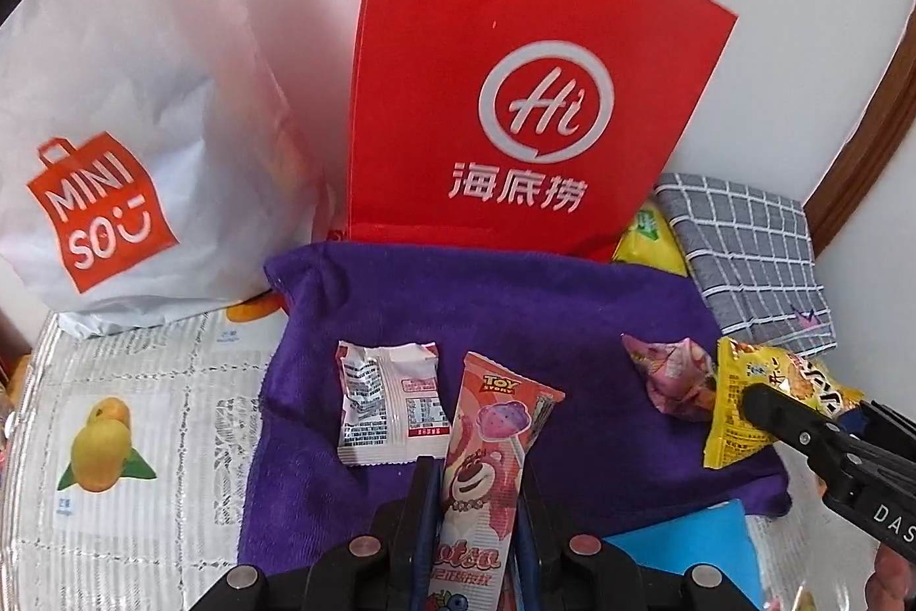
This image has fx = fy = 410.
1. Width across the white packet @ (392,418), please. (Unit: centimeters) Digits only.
5.4
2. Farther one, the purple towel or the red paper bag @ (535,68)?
purple towel
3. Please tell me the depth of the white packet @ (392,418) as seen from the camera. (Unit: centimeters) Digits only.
21.4
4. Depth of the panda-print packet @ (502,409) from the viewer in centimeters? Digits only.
12.1
